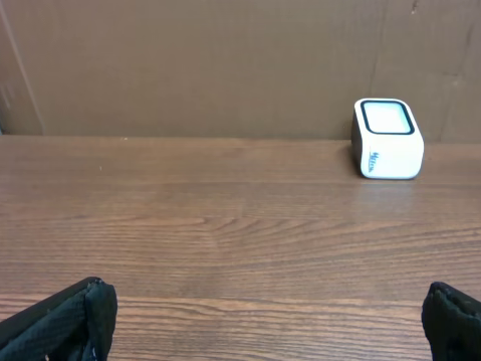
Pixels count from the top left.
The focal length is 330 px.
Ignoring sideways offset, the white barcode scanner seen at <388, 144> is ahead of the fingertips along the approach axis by 376 millimetres.
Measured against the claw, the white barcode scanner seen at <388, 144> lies right.
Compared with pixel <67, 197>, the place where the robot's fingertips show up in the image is lower.
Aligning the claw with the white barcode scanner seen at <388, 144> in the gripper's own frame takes 178 millimetres to the right and 88 millimetres down.
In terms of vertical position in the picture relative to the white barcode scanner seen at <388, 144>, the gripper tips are further down.
